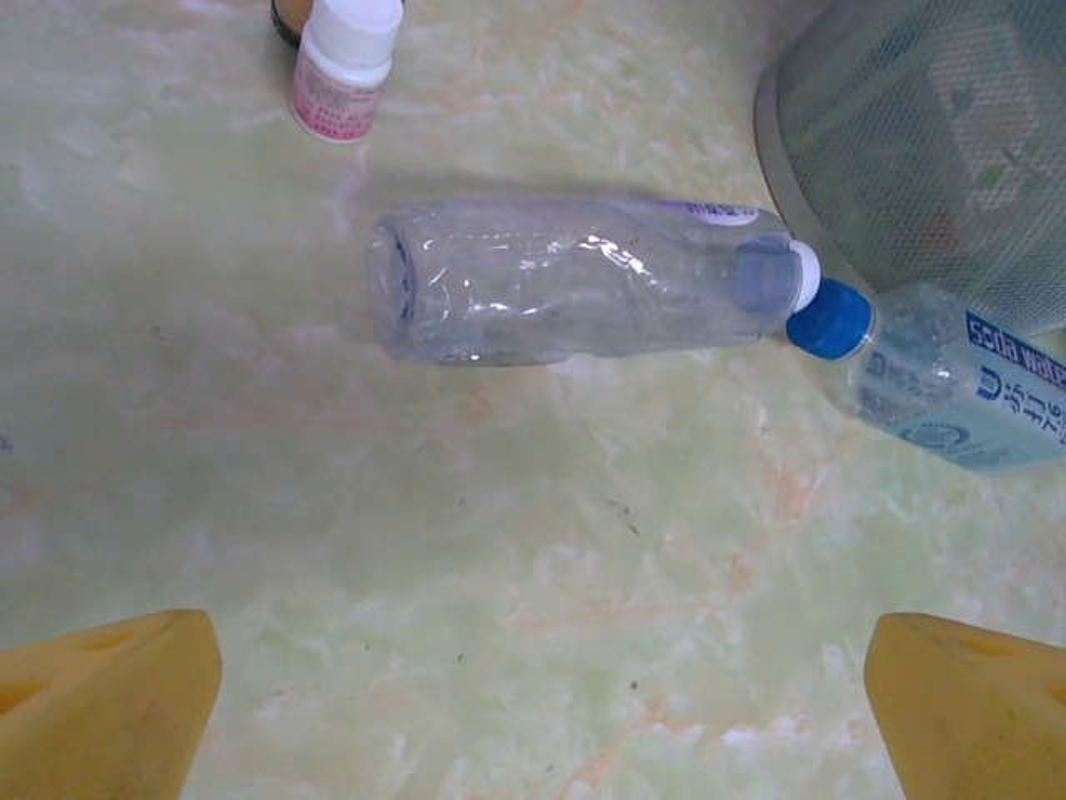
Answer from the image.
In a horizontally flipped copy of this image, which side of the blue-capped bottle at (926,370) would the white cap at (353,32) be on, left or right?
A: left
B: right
B
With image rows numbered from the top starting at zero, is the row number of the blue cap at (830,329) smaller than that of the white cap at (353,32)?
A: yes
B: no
B
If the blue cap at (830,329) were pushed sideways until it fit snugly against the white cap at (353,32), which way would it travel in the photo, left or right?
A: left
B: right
A
